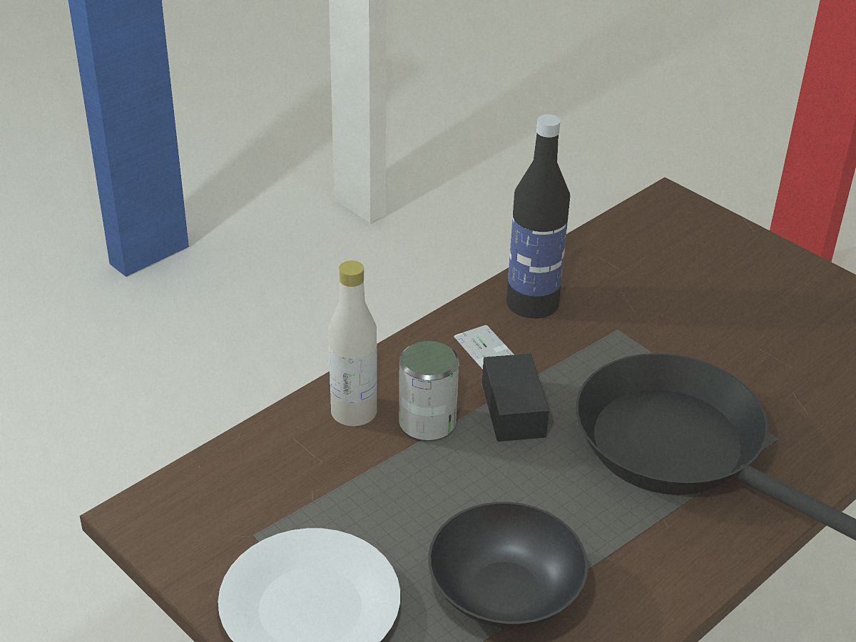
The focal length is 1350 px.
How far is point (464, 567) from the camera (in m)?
1.538
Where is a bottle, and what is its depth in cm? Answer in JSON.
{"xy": [538, 229], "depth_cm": 181.8}
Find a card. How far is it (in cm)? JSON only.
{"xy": [482, 344], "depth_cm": 186.5}
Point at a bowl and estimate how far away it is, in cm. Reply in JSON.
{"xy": [508, 563], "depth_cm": 155.0}
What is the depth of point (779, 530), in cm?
160.6
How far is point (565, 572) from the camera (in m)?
1.519
